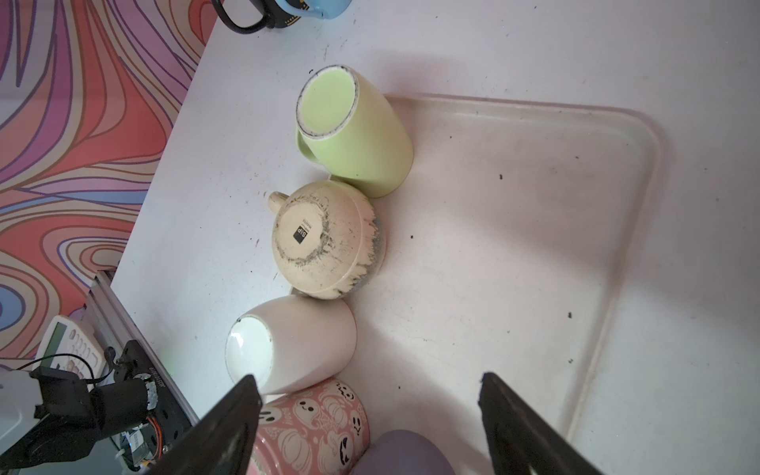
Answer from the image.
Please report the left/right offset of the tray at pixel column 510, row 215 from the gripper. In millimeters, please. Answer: Right by 129 millimeters.
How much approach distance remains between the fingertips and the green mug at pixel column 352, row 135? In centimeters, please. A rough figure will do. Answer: 15 centimeters.
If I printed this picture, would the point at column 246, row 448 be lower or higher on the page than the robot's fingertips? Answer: Lower.
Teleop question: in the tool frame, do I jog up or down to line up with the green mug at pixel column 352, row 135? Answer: Up.
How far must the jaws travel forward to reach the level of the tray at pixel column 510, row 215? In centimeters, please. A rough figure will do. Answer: 15 centimeters.
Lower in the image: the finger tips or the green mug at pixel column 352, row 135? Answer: The finger tips.
